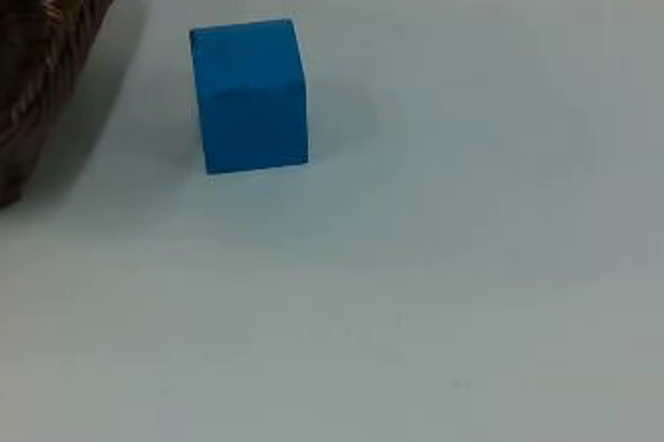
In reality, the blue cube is 2.0 inches wide.
